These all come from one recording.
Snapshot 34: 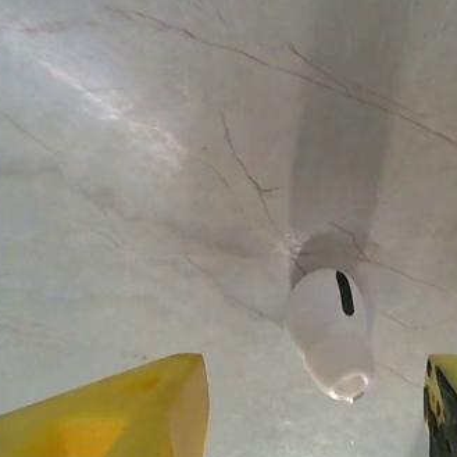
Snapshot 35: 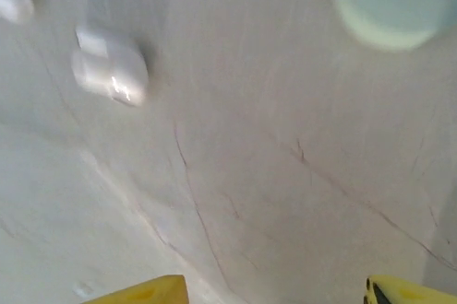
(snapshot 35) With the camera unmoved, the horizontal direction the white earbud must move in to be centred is right.
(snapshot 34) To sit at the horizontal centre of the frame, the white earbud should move left.
